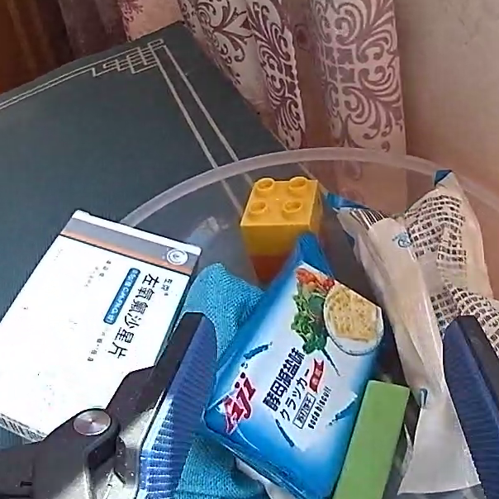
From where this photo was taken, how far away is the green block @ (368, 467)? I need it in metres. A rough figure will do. About 0.14 m.
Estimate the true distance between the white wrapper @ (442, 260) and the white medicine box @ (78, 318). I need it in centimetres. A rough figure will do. About 14 cm.
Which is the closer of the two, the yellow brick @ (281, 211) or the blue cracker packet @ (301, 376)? The blue cracker packet.
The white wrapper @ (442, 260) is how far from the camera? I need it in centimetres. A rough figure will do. About 19 cm.
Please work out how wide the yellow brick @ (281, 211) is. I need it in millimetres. About 35 mm.
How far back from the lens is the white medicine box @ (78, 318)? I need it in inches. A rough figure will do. About 7 in.
